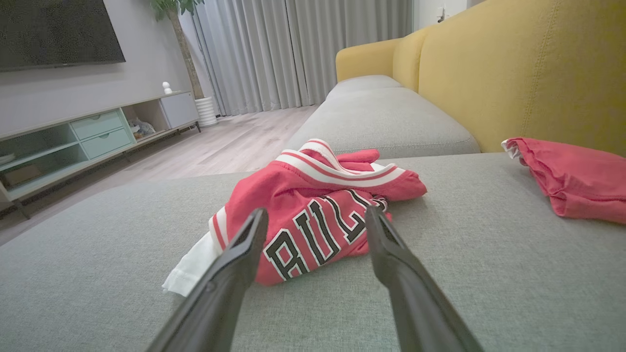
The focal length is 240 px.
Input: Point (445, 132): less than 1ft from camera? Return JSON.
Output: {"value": false}
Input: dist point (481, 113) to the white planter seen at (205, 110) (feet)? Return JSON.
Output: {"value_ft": 10.9}
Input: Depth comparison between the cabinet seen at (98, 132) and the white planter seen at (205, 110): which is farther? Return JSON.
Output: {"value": "white planter"}
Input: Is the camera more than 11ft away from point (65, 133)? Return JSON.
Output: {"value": false}
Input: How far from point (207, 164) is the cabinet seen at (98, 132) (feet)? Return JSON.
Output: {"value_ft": 3.0}
